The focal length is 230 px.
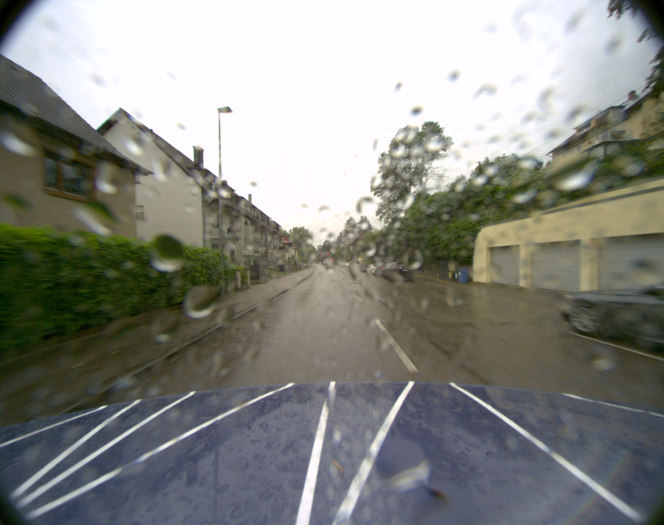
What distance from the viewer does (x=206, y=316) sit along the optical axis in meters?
7.42

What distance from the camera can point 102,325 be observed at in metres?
5.22

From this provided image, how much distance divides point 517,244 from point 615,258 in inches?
162

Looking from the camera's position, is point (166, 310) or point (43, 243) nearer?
point (43, 243)

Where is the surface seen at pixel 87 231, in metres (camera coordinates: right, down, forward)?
(-9.88, -1.36, 9.36)

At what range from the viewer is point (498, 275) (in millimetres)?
14585

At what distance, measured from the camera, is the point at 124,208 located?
1106 cm

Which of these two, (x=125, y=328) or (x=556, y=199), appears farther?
(x=556, y=199)

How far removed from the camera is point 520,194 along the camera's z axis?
1606 centimetres

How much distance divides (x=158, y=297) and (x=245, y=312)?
8.22 ft

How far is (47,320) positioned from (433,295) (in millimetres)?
12346

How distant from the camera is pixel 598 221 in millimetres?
8926

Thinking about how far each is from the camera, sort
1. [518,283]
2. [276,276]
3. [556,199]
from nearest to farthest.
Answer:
[518,283] < [556,199] < [276,276]

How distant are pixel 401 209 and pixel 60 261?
1498 inches

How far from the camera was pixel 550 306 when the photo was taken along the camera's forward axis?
8487 mm

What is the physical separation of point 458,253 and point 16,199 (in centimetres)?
2127

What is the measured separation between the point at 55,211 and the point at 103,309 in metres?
6.49

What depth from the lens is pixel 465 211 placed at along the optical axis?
18.3m

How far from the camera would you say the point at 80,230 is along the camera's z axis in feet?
29.9

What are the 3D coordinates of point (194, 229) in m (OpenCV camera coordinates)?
(-10.57, -2.67, 17.72)

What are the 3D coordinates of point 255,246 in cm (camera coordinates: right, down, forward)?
(-1011, -241, 3008)

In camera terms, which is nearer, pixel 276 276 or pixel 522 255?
pixel 522 255

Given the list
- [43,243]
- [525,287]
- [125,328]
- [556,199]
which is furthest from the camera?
[556,199]
